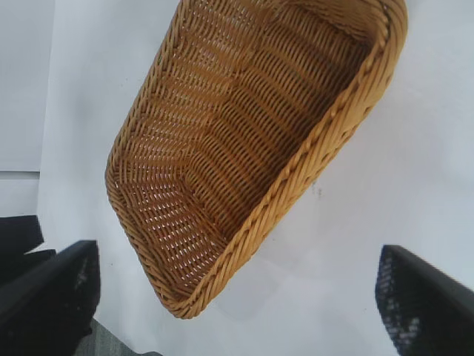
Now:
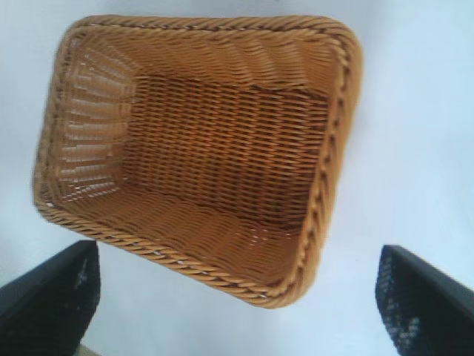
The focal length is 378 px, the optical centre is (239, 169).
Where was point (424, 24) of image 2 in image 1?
out of view
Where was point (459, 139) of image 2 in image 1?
out of view
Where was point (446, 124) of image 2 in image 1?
out of view
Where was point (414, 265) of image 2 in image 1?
on the gripper
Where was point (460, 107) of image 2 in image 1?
out of view
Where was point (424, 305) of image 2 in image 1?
on the gripper
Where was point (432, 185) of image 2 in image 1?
out of view
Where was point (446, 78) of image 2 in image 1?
out of view
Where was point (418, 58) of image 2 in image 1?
out of view
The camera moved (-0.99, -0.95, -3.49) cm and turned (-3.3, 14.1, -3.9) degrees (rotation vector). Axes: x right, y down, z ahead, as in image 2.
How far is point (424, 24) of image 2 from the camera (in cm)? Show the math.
Same point in image 1: out of view, so can't triangulate
Depth by eye ≈ 29.6 cm
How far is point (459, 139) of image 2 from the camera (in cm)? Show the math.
Same point in image 1: out of view, so can't triangulate
Depth by eye ≈ 28.1 cm
